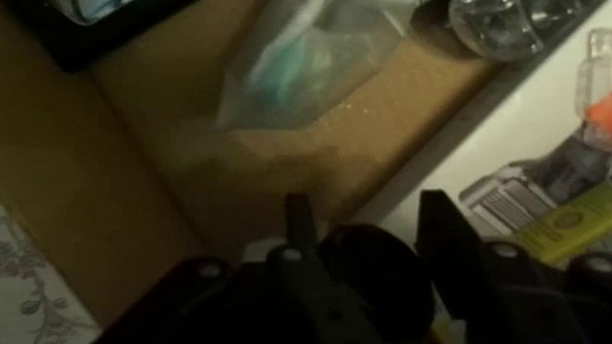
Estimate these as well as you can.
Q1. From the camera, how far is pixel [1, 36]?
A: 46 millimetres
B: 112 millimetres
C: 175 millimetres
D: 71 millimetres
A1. C

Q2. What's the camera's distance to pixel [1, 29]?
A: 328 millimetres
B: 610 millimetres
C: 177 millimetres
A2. C

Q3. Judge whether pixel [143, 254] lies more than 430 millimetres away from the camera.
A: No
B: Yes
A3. A

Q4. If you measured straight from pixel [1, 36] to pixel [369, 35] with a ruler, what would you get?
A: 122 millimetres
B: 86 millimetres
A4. A

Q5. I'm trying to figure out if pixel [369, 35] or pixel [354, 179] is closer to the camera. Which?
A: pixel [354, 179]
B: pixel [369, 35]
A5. B

